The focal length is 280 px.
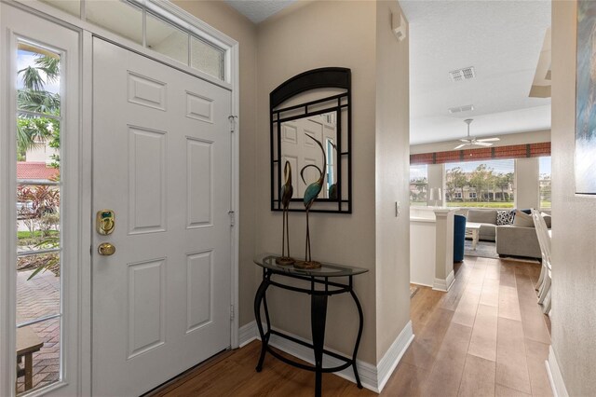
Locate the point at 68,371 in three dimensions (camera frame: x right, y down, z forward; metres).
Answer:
(-1.13, 0.85, 1.39)

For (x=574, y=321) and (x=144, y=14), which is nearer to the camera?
(x=574, y=321)

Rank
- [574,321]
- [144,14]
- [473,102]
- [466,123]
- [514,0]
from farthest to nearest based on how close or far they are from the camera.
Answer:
[466,123], [473,102], [514,0], [144,14], [574,321]

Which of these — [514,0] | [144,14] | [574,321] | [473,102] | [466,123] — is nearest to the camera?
[574,321]

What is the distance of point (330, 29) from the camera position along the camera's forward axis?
1.93 meters

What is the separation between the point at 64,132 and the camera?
1.38 meters

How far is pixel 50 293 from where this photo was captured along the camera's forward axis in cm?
136

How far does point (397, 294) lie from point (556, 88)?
164 cm

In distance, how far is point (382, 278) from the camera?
1.87 metres

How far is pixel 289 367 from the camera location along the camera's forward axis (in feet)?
6.40

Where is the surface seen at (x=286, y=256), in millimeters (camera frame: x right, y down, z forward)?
(-87, 434, 2105)

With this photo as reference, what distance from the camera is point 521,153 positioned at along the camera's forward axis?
6.76 meters

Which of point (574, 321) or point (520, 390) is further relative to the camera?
point (520, 390)

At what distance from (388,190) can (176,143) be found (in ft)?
4.80

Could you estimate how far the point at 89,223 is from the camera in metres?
1.44

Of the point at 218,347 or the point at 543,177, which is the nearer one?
the point at 218,347

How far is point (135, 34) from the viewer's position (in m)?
1.65

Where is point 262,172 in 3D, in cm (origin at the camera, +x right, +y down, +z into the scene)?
(-30, -21, 234)

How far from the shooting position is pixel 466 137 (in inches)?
284

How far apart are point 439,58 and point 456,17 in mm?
730

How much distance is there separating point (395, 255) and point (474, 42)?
2127mm

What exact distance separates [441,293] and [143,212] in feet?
10.7

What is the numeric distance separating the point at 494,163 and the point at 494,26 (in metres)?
5.97
